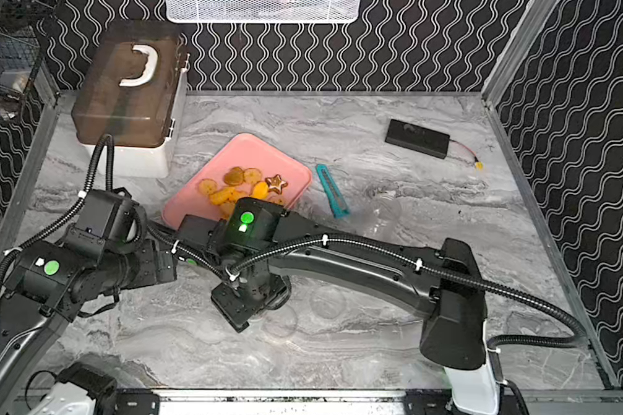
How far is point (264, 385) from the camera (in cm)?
79.5
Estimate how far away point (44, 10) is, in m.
0.91
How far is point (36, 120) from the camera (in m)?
1.21
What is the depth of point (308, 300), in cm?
88.7
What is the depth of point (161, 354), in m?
0.83
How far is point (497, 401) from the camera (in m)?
0.62
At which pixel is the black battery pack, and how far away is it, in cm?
(404, 135), 112.0 cm
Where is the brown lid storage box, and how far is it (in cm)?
(132, 86), 96.3 cm
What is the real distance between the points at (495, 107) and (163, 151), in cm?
90.5
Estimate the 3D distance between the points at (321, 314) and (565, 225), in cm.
56.7
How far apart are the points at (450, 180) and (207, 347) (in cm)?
65.0
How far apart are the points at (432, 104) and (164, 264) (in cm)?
85.3
